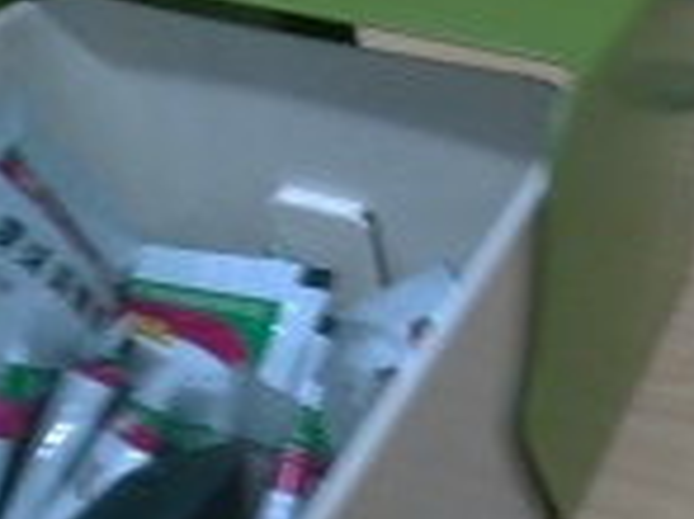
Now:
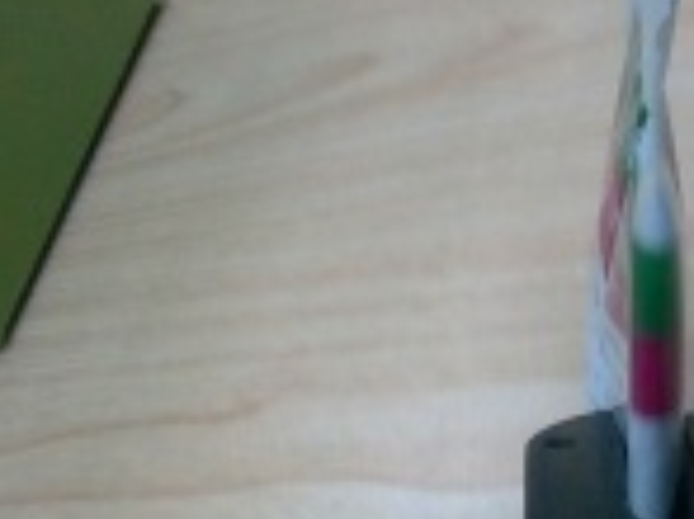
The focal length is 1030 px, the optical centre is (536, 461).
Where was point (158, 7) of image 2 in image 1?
[686, 276]
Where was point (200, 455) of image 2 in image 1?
out of view
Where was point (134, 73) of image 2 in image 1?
[665, 327]
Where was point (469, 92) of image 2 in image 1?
out of view
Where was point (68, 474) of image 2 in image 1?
out of view
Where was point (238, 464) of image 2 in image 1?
out of view
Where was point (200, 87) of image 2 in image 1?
out of view
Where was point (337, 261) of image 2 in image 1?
out of view
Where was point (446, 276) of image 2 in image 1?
out of view
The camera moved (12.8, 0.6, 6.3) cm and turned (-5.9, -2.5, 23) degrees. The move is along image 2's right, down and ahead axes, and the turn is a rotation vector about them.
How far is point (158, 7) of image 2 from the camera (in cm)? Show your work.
In image 1: (686, 276)
Lens distortion: small
With the camera's turn undone = (686, 276) rotated by (5.9, 2.5, -23) degrees = (627, 110)
Disparity in x = 627 - 158 = 469 px
Pixels from centre = 627 - 536 = 91 px
Depth = (focal length * move right - pixels from centre * move ahead) / disparity = (1030 * 12.8 - 91 * 6.3) / 469 = (13184 - 573.3) / 469 = 12610.7 / 469 = 26.9 cm
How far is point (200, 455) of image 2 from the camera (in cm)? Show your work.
In image 1: out of view, so can't triangulate
Depth by eye: about 17.7 cm
